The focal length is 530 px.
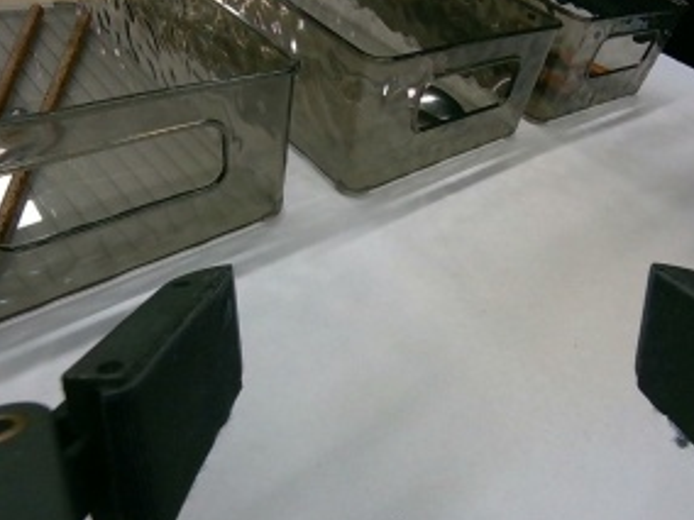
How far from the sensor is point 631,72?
40.0 centimetres

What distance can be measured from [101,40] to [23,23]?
53mm

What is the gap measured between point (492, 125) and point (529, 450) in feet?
0.671

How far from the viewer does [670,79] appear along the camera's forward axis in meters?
0.481

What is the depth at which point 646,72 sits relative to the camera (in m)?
0.418

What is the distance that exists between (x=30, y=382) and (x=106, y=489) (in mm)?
135

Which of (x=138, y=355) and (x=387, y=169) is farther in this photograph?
(x=387, y=169)

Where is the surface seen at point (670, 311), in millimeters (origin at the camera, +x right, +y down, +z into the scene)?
(52, 8, 80)

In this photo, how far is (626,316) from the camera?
0.798 ft

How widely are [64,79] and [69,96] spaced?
1.3 centimetres

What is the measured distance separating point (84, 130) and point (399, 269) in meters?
0.137

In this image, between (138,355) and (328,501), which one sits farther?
(328,501)

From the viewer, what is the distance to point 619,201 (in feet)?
1.032

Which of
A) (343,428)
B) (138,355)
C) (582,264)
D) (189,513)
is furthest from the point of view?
(582,264)

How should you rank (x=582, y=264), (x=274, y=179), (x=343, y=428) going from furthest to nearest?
1. (x=582, y=264)
2. (x=274, y=179)
3. (x=343, y=428)

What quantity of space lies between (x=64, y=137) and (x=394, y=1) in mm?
318

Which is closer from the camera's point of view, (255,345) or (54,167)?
(255,345)

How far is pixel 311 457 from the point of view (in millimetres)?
177

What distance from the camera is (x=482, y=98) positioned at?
13.04 inches

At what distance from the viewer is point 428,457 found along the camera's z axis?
0.181 meters

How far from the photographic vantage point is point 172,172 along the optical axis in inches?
10.38

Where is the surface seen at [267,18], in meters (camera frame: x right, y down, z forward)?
(-0.039, -0.120, 0.266)

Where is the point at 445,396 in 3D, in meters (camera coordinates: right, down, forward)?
(0.038, 0.052, 0.200)
